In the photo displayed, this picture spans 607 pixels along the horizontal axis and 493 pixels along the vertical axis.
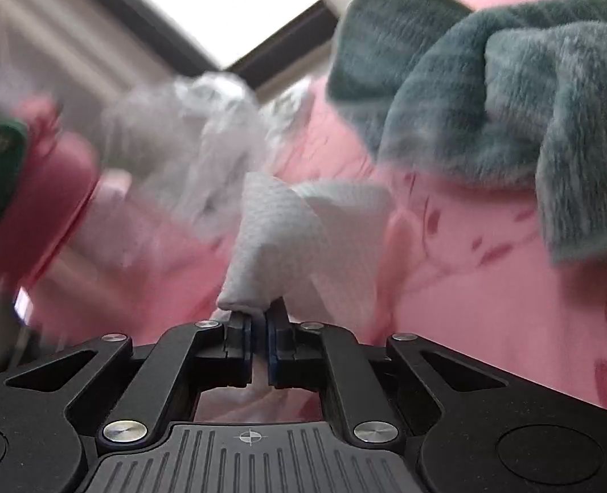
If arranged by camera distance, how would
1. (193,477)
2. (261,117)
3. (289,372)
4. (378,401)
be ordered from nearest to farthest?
(193,477), (378,401), (289,372), (261,117)

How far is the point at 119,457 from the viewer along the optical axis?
51mm

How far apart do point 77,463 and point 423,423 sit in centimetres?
5.8

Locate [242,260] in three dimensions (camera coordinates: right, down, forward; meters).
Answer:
(-0.017, 0.004, 0.119)

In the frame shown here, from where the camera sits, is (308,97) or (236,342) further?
(308,97)

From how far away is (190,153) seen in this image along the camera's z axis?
35.8cm

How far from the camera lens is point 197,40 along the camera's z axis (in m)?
0.573

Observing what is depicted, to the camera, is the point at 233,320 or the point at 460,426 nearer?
the point at 460,426

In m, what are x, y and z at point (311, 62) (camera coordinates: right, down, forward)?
(0.013, -0.229, 0.499)

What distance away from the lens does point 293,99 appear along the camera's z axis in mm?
382

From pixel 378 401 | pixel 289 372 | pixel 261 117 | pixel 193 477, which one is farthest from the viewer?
pixel 261 117

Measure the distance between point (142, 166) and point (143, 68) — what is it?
0.287m

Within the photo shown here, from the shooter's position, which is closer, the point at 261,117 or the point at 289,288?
the point at 289,288

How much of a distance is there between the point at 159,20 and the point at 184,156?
13.17 inches

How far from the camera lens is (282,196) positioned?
0.123 m

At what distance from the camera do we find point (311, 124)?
1.173 feet

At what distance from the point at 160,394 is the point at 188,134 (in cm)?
32.0

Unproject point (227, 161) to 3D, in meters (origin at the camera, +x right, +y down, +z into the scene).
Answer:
(-0.059, -0.066, 0.326)

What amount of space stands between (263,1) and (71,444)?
57.6 centimetres

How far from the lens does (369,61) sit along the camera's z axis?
0.675 ft

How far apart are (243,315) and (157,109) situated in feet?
1.010

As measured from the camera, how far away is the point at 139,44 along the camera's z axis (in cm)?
56.9

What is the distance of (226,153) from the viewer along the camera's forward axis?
327 millimetres
